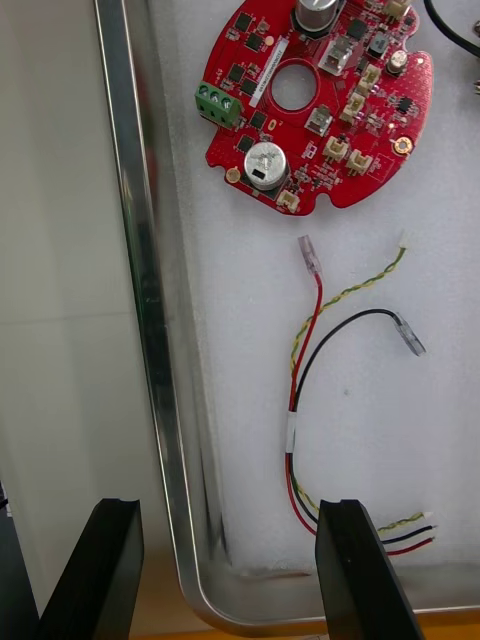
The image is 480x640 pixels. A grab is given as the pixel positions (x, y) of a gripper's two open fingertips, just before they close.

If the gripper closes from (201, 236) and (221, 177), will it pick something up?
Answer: No

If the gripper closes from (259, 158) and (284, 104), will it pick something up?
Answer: No

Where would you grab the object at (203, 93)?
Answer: [[204, 146], [235, 69]]

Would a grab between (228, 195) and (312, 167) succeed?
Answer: Yes

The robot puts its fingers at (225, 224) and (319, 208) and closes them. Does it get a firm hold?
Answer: No

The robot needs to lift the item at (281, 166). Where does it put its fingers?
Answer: [[225, 194], [314, 167]]

